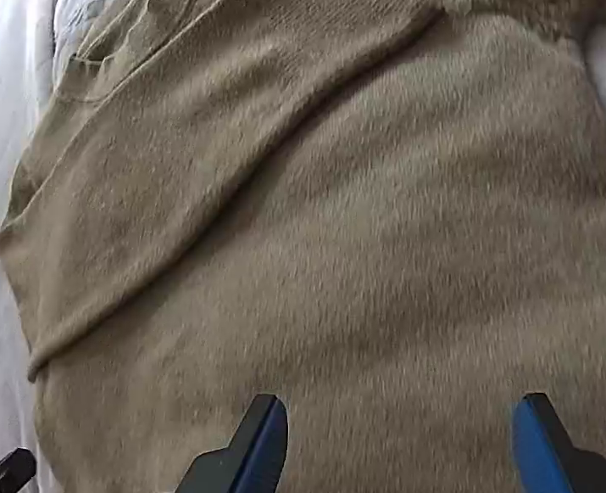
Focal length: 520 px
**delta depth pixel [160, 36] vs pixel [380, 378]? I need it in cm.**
About 10.7 centimeters.

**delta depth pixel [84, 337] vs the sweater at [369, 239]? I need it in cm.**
About 12.4 centimeters.

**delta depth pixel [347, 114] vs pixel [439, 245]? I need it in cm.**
About 3.1 centimeters.

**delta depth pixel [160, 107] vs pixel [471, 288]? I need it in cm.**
About 11.9 centimeters.

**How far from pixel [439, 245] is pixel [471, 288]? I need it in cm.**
About 1.8 centimeters.

